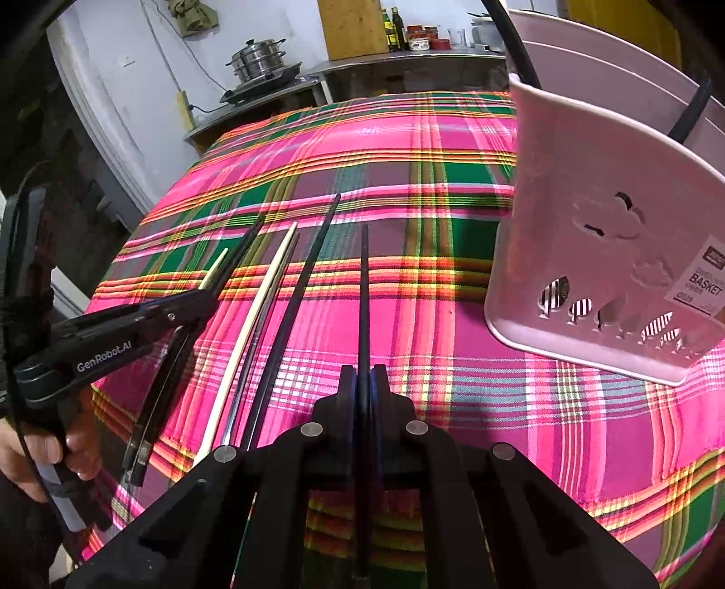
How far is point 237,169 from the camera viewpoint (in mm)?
323

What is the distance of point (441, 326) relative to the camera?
133mm

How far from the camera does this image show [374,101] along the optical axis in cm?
37.2

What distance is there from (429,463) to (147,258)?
355 mm

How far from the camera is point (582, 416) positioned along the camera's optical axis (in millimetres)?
87

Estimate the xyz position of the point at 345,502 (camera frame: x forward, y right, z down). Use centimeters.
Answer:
(9.6, -0.6, 8.3)

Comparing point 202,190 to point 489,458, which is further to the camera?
point 202,190

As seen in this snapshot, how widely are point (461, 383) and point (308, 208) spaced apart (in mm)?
175

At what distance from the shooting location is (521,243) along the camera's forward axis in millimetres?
83

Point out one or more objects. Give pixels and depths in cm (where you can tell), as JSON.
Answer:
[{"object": "long black chopstick", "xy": [304, 281], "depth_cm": 17.1}, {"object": "pink utensil basket", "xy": [603, 254]}, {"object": "cream chopstick", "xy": [258, 301], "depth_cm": 17.0}]

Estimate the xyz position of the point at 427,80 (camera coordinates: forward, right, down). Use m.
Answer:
(1.018, 0.329, -1.098)

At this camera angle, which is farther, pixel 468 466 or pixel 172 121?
pixel 172 121

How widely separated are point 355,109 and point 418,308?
0.381m

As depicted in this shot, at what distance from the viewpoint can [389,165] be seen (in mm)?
223

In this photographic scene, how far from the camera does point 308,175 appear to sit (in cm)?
24.5

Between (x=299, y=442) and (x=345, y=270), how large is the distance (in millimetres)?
113

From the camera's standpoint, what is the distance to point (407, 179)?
8.11 inches
